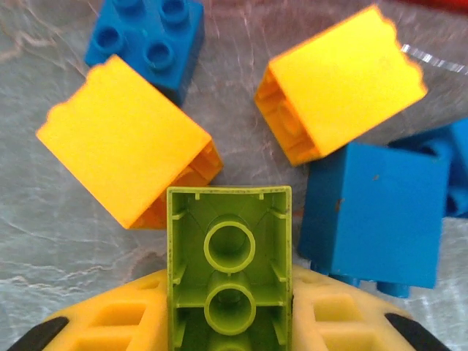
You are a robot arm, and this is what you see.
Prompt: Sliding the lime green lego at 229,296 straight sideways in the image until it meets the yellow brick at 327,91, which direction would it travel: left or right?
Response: Right.

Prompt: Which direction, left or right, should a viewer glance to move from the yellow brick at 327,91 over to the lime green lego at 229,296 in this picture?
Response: Left.

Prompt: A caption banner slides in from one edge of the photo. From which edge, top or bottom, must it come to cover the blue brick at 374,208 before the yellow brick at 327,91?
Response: Bottom.

